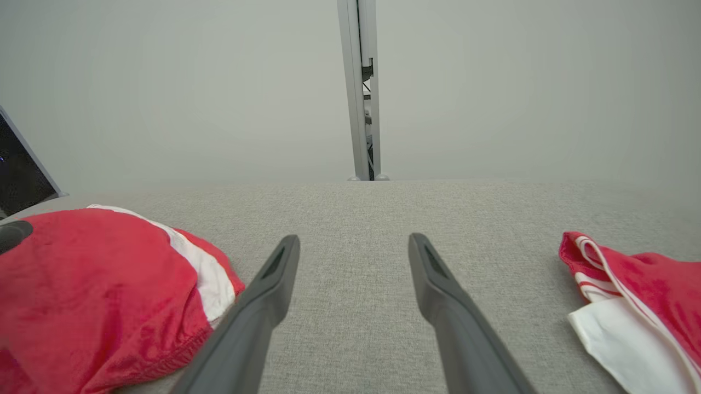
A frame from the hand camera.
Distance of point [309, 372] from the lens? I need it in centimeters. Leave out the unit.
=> 16
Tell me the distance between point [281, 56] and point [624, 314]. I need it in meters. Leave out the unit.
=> 0.64
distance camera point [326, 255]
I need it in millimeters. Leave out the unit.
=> 246
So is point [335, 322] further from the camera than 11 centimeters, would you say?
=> yes
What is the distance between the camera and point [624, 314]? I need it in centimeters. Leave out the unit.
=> 15
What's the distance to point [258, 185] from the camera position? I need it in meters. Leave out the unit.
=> 0.42
